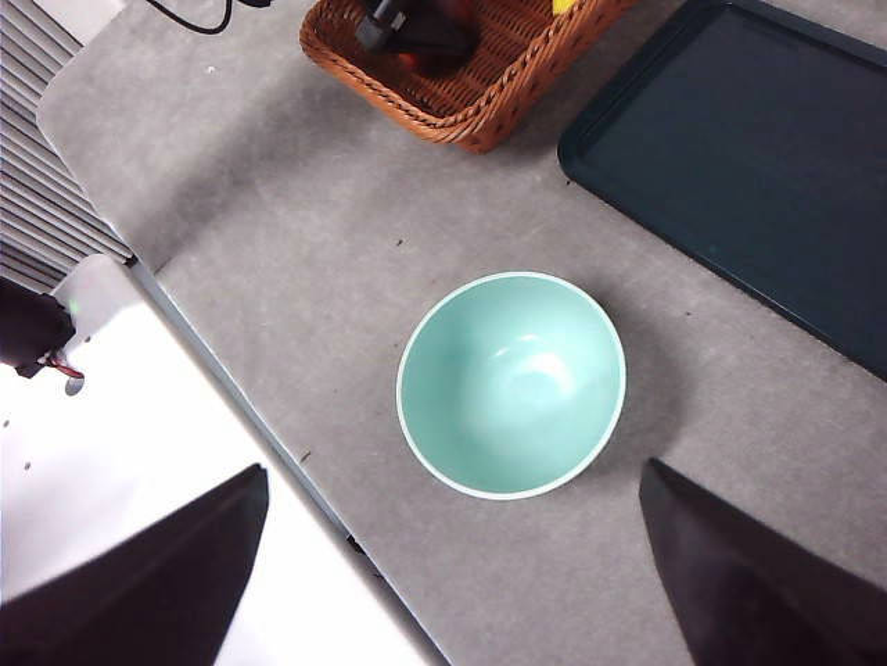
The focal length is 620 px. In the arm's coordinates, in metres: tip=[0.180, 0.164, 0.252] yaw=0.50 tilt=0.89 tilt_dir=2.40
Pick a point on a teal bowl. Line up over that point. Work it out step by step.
Teal bowl: at (512, 385)
Spot straight below the gripper: (618, 578)
Error right in the image ≈ -0.050 m
Error up in the image ≈ 0.107 m
Image right, in the arm's axes = (cos(yaw), sin(yaw)) = (cos(0.50), sin(0.50)) = (0.878, 0.479)
Image up, in the arm's axes = (-sin(yaw), cos(yaw)) = (-0.479, 0.878)
Move = error right × image right + error up × image up = -0.050 × (0.878, 0.479) + 0.107 × (-0.479, 0.878) = (-0.095, 0.070) m
New position = tip + move = (0.180, 0.164) + (-0.095, 0.070) = (0.085, 0.234) m
Length of the move = √((-0.095)² + 0.070²) = 0.118 m
Lined up before the move (within 0.02 m)? 0.118 ≥ 0.02, so no
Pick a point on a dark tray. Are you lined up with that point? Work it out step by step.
Dark tray: at (747, 153)
Spot straight below the gripper: (618, 578)
Error right in the image ≈ 0.099 m
Error up in the image ≈ 0.232 m
Image right, in the arm's axes = (cos(yaw), sin(yaw)) = (cos(0.50), sin(0.50)) = (0.878, 0.479)
Image up, in the arm's axes = (-sin(yaw), cos(yaw)) = (-0.479, 0.878)
Move = error right × image right + error up × image up = 0.099 × (0.878, 0.479) + 0.232 × (-0.479, 0.878) = (-0.024, 0.251) m
New position = tip + move = (0.180, 0.164) + (-0.024, 0.251) = (0.156, 0.415) m
Length of the move = √((-0.024)² + 0.251²) = 0.252 m
Lined up (within 0.02 m)? 0.252 ≥ 0.02, so no
